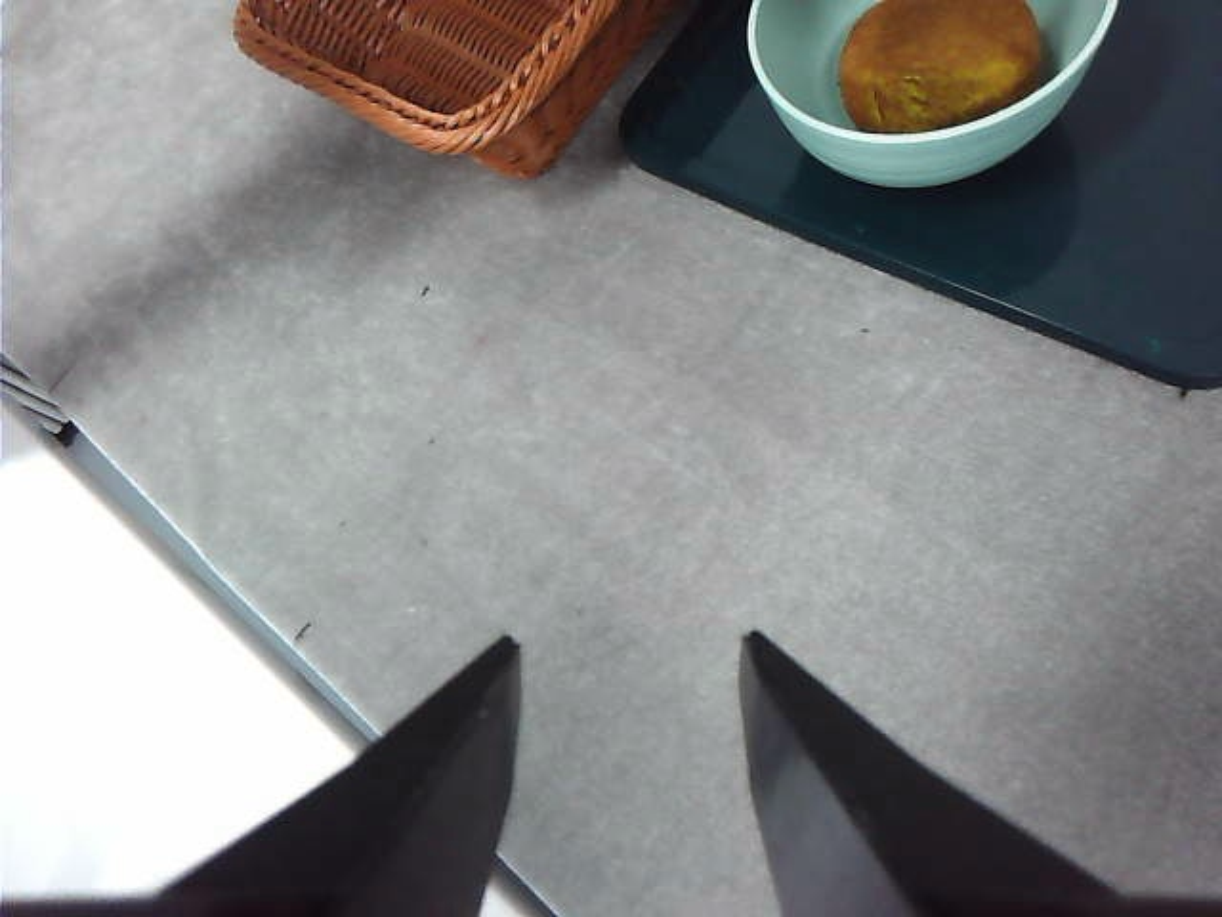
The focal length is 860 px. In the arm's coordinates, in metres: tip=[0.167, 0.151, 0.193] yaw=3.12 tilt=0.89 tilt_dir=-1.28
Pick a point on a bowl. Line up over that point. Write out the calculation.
Bowl: pixel (795, 37)
Where the gripper would land: (818, 783)
Error right in the image ≈ 0.022 m (measured parallel to the ground, though from here the point appears left of the landing spot)
Error up in the image ≈ 0.264 m
Image right, in the arm's axes = (cos(yaw), sin(yaw)) = (cos(3.12), sin(3.12)) = (-1.000, 0.022)
Image up, in the arm's axes = (-sin(yaw), cos(yaw)) = (-0.022, -1.000)
Move = error right · image right + error up · image up = 0.022 · (-1.000, 0.022) + 0.264 · (-0.022, -1.000) = (-0.028, -0.264) m
New position = tip + move = (0.167, 0.151) + (-0.028, -0.264) = (0.139, -0.113) m
Length of the move = √((-0.028)² + (-0.264)²) = 0.265 m
Already lined up (within 0.02 m)? 0.265 ≥ 0.02, so no
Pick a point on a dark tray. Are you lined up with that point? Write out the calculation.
Dark tray: pixel (1089, 239)
Where the gripper would land: (818, 783)
Error right in the image ≈ 0.110 m
Error up in the image ≈ 0.176 m
Image right, in the arm's axes = (cos(yaw), sin(yaw)) = (cos(3.12), sin(3.12)) = (-1.000, 0.022)
Image up, in the arm's axes = (-sin(yaw), cos(yaw)) = (-0.022, -1.000)
Move = error right · image right + error up · image up = 0.110 · (-1.000, 0.022) + 0.176 · (-0.022, -1.000) = (-0.114, -0.174) m
New position = tip + move = (0.167, 0.151) + (-0.114, -0.174) = (0.053, -0.023) m
Length of the move = √((-0.114)² + (-0.174)²) = 0.208 m
Lined up (within 0.02 m)? 0.208 ≥ 0.02, so no
